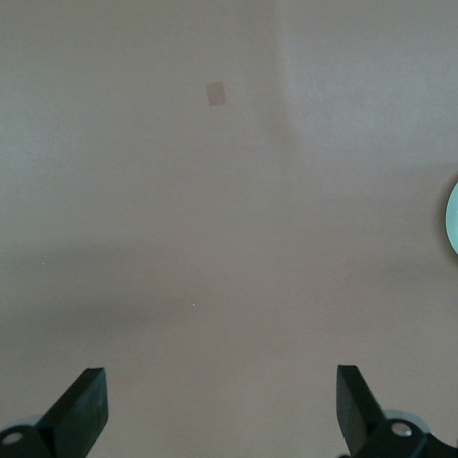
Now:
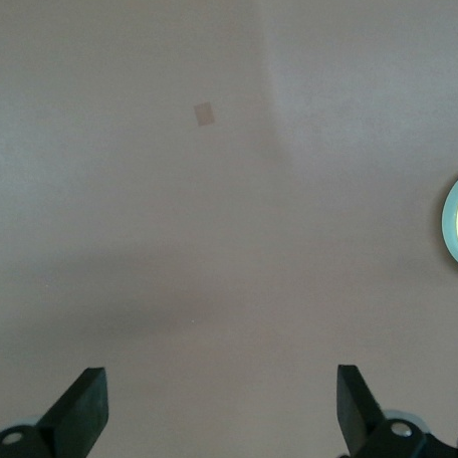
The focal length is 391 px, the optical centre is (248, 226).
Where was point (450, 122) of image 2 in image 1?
out of view
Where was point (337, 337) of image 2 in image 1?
[338, 327]
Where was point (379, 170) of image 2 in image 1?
[388, 160]
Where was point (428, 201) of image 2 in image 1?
[434, 194]
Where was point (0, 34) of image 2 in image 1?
out of view
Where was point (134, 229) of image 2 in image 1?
[137, 209]
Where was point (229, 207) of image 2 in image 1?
[236, 190]
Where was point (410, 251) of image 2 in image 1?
[414, 243]
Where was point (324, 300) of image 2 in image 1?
[327, 289]
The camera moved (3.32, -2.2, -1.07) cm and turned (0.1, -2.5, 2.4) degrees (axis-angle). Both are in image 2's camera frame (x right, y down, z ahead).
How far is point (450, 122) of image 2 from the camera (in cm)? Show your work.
Match in image 1: out of view, so can't triangulate
Estimated depth ≈ 56.4 cm
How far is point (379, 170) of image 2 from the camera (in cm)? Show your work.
Match in image 1: (388, 160)
Lens distortion: small
With the camera's turn undone = (388, 160) rotated by (-0.1, 2.5, -2.4) degrees = (405, 153)
Parallax in x = 405 - 379 = 26 px
Pixels from centre = 405 - 248 = 157 px
Depth = (focal length * move right - pixels from centre * move ahead) / parallax = (391 * 3.32 - 157 * (-1.07)) / 26 = (1298.12 - (-167.99)) / 26 = 1466.11 / 26 = 56.4 cm
